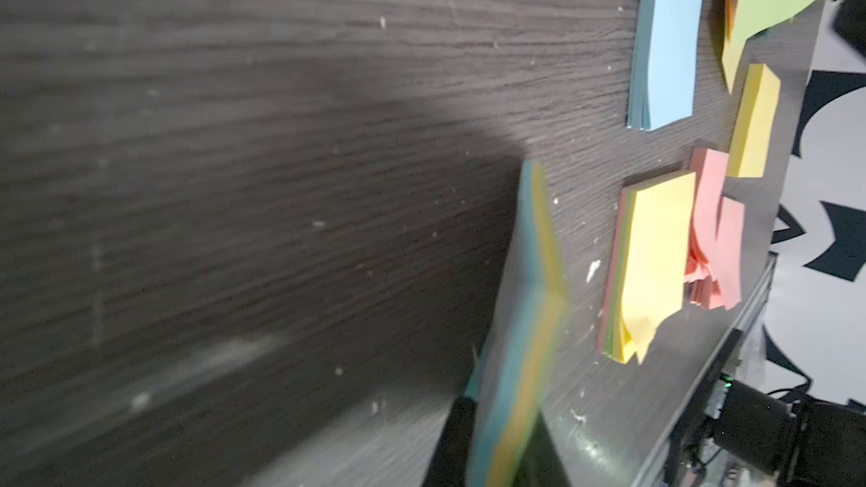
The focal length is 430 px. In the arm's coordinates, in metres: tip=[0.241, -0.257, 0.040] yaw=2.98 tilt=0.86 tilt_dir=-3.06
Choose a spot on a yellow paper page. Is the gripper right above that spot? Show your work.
Yellow paper page: at (761, 92)
Going straight down, the gripper lands at: (413, 368)
Gap right in the picture ≈ 0.308 m
Gap up in the picture ≈ 0.045 m
Picture right, in the arm's axes = (cos(yaw), sin(yaw)) = (cos(2.98), sin(2.98)) = (-0.987, 0.161)
Picture up, in the arm's axes = (-sin(yaw), cos(yaw)) = (-0.161, -0.987)
Move = gap right × picture right + gap up × picture up = 0.308 × (-0.987, 0.161) + 0.045 × (-0.161, -0.987) = (-0.311, 0.005) m
Goal = tip + move = (0.241, -0.257) + (-0.311, 0.005) = (-0.070, -0.252) m
Length of the move = √((-0.311)² + 0.005²) = 0.311 m
Lined up (within 0.02 m)? 0.311 ≥ 0.02, so no
